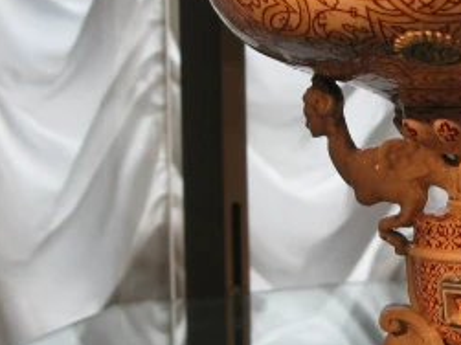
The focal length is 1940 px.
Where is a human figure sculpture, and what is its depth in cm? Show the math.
Location: (375, 164)
Edge pixels: (305, 92), (421, 211)
Apparent size = sqrt((421 - 305)^2 + (211 - 92)^2) = 166 px
Real size ≈ 4.3 cm
Distance = focal length * real size / apparent size = 1940 * 4.3 / 166 = 50.3 cm
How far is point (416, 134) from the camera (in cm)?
49.4
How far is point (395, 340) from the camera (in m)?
0.514
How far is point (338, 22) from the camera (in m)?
0.449
